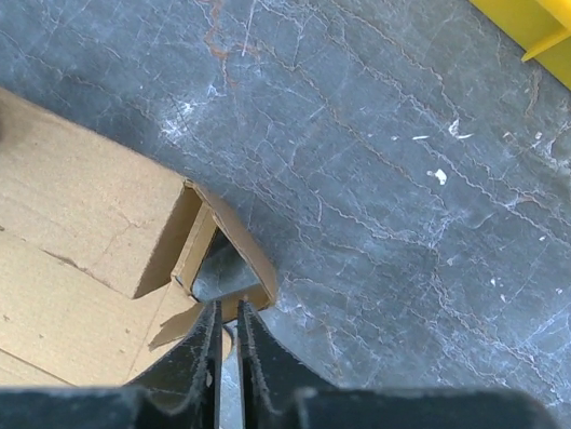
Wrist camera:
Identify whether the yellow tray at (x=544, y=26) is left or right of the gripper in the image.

right

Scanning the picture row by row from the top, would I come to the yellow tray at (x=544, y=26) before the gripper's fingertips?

yep

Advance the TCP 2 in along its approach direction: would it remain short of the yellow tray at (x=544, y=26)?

yep

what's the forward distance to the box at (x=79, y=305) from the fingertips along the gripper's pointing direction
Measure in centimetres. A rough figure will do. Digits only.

6

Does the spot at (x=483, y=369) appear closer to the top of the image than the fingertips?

nope

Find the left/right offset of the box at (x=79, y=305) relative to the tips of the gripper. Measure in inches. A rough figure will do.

left: 4

